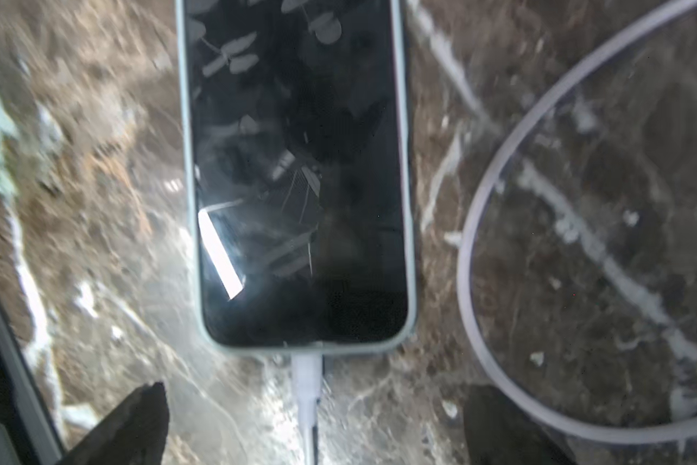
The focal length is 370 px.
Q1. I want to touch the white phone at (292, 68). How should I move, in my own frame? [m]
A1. 0.007 metres to the left / 0.067 metres up / 0.067 metres forward

